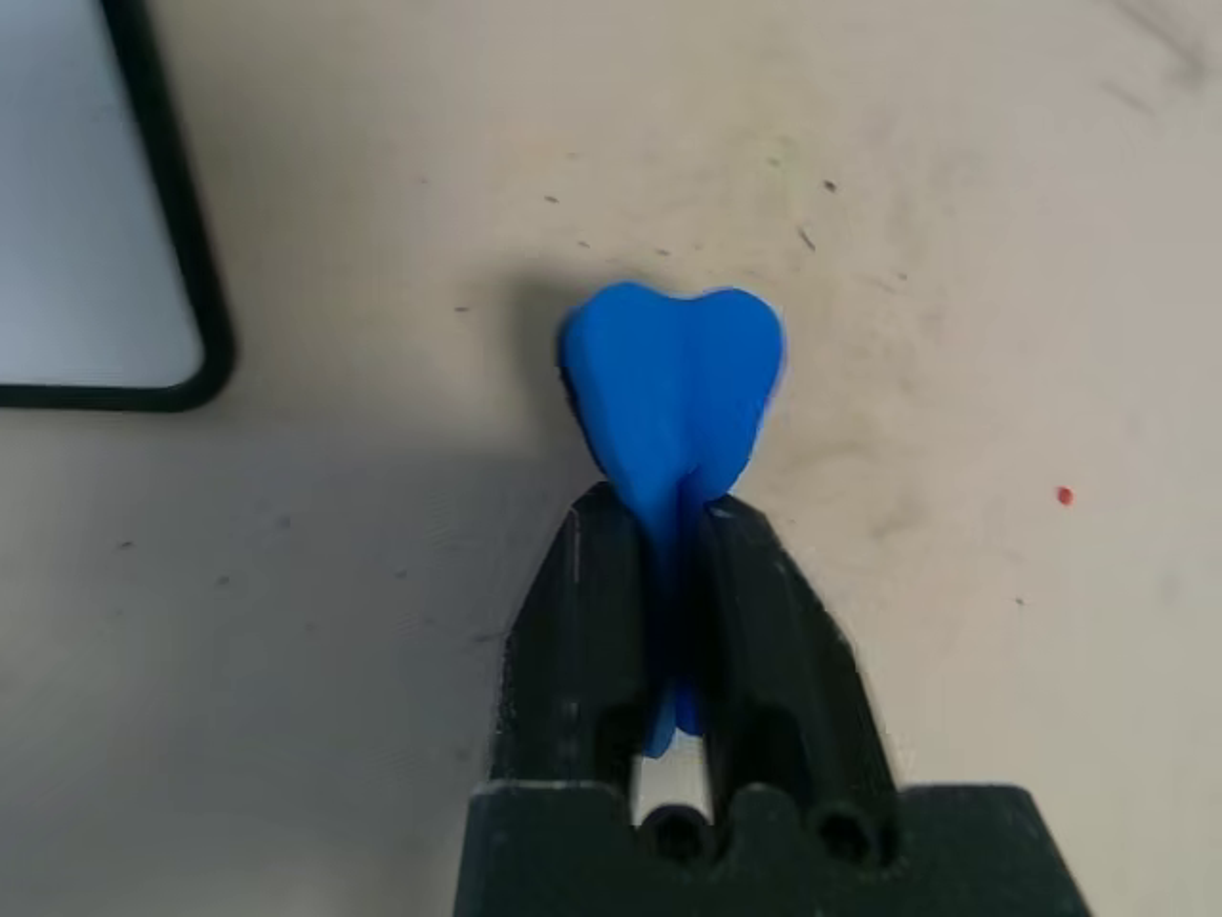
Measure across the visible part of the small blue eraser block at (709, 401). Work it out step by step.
Real size ≈ 3.3 cm
Edge pixels: (597, 460), (782, 364)
Size in the image = √((782 − 597)² + (460 − 364)²) = 208 px
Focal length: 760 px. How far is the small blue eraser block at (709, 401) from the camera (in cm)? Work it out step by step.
Distance from the camera = focal length × real size ÷ size in the image = 760 × 3.3 ÷ 208 = 12.1 cm
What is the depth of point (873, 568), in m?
0.130
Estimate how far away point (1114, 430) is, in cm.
13.3
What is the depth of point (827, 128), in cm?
12.5
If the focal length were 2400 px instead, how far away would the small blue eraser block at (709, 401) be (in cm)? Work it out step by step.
Distance from the camera = focal length × real size ÷ size in the image = 2400 × 3.3 ÷ 208 = 38.1 cm
